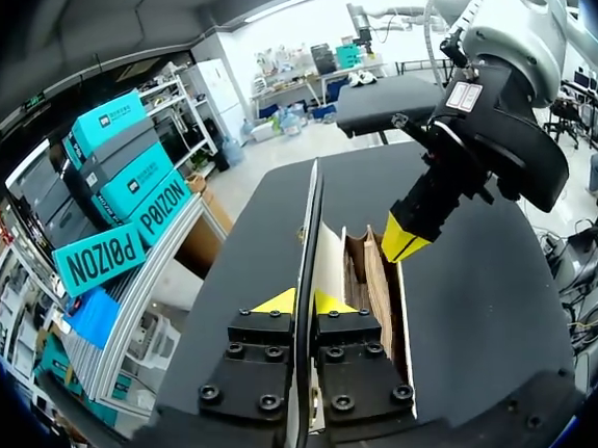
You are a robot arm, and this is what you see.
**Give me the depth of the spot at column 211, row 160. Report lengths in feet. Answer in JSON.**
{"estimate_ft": 12.4}

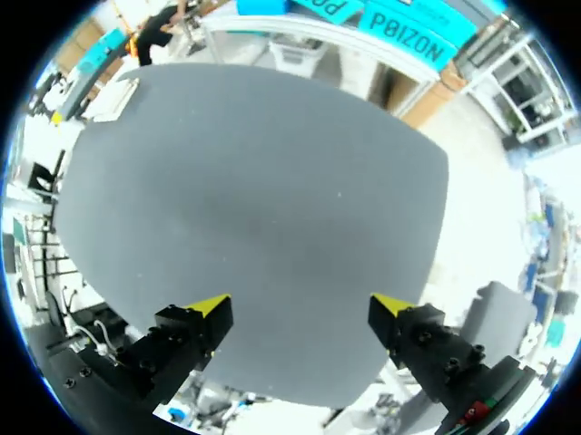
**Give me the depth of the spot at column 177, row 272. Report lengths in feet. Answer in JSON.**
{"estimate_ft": 1.0}

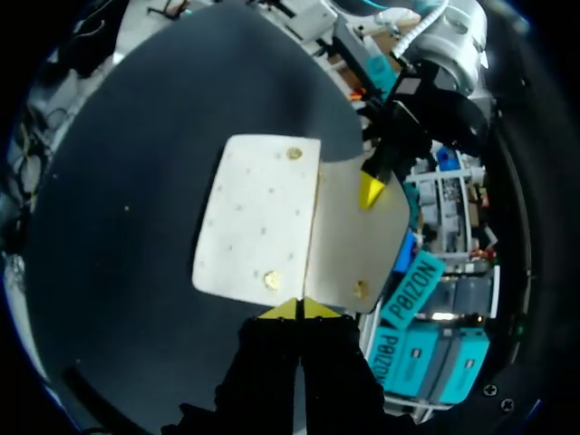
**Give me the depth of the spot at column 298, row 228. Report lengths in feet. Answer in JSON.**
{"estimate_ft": 0.7}

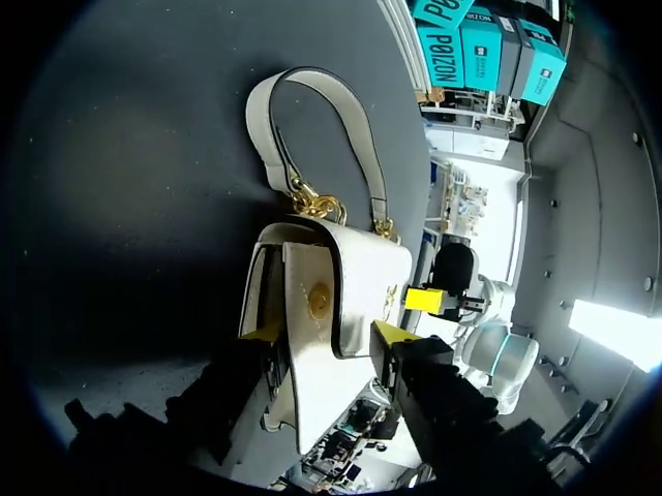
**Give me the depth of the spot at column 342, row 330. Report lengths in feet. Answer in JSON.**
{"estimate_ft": 0.3}

